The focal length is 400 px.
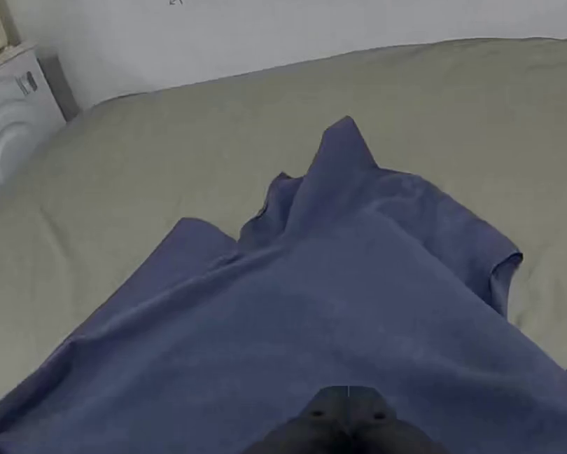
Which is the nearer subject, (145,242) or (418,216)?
(418,216)

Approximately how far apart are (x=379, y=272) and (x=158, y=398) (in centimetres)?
21.9

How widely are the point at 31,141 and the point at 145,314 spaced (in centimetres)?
120.9

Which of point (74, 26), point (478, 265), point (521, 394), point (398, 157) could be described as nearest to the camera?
point (521, 394)

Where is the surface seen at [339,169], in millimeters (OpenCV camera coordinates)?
(66, -69, 469)

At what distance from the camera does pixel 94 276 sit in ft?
1.592

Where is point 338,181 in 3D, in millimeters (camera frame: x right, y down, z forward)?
(63, -52, 454)

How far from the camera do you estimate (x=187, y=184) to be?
0.600 metres

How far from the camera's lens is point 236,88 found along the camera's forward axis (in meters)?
0.952

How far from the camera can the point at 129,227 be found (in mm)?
551

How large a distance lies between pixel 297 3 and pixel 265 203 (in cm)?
79.1

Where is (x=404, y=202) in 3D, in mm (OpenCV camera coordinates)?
(125, -25, 398)

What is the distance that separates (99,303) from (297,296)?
254 millimetres

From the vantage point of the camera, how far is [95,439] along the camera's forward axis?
0.289 meters

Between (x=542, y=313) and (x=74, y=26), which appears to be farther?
(x=74, y=26)

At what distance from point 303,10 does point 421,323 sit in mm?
997

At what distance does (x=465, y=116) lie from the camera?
0.530 m

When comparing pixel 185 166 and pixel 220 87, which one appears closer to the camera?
pixel 185 166

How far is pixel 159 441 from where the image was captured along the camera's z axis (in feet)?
0.908

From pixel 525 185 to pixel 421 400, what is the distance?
0.928 ft

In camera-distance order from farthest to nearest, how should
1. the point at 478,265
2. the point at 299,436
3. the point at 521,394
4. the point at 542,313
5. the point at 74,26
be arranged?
the point at 74,26, the point at 478,265, the point at 542,313, the point at 521,394, the point at 299,436

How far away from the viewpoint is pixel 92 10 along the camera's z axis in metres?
1.190

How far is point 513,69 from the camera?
0.633 metres
